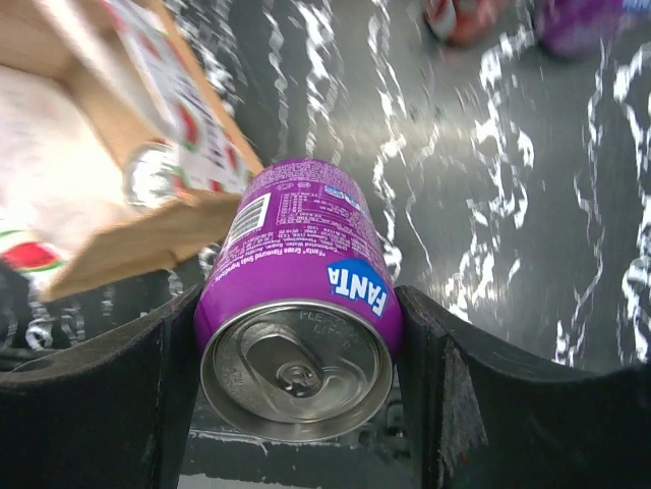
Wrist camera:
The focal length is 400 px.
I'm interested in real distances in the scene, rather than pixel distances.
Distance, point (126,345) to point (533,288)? 14 inches.
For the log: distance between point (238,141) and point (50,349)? 13 inches.
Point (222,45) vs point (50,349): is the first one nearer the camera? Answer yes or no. Yes.
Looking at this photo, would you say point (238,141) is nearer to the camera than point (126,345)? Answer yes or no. No.
